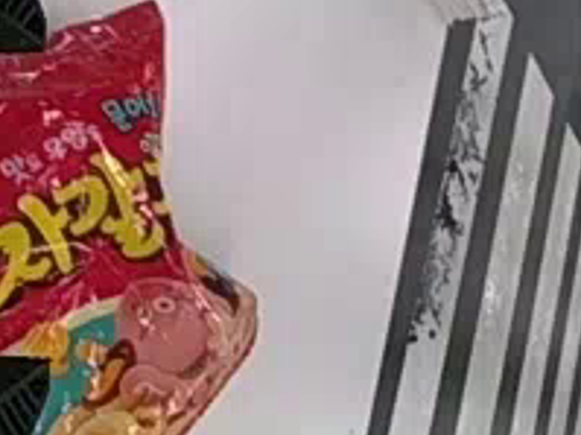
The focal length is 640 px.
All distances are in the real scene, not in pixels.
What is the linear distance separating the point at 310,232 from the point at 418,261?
6.694 feet

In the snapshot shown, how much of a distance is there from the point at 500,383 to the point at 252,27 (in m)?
3.46

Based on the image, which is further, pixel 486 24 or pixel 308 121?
pixel 486 24

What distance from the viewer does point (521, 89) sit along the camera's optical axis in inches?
130.00

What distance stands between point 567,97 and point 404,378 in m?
2.48

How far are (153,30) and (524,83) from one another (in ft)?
10.92

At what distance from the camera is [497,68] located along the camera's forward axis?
9.789ft

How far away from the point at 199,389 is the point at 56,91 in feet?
0.55

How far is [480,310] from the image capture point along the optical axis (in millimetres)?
3122

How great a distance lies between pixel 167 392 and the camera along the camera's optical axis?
31.3cm

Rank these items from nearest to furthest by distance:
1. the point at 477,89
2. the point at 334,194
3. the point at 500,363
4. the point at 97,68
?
the point at 97,68 → the point at 334,194 → the point at 477,89 → the point at 500,363

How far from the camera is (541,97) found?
3.60m

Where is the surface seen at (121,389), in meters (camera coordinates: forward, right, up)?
(0.302, -0.081, -0.082)

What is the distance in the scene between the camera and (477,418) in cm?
325.6

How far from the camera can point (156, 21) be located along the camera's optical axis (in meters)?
0.32

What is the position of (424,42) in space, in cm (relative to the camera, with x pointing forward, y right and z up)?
(66.6, 14.1, 18.5)

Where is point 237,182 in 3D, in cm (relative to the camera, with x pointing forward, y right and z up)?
(45.3, -3.8, 2.5)

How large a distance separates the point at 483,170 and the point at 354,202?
2.55 metres

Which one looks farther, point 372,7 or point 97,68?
point 372,7

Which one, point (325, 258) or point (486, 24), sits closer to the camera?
point (325, 258)

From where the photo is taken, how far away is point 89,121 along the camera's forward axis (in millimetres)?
274

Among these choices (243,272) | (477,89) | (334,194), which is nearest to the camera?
(243,272)

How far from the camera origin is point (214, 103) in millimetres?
425
